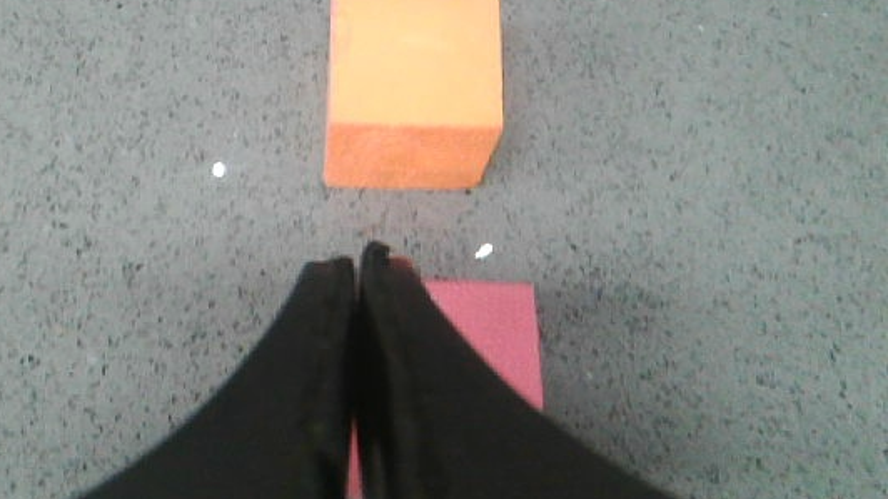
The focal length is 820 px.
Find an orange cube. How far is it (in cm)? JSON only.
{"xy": [414, 65], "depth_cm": 27.7}
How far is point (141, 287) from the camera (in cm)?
29.9
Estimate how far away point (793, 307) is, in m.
0.308
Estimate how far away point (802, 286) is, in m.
0.312
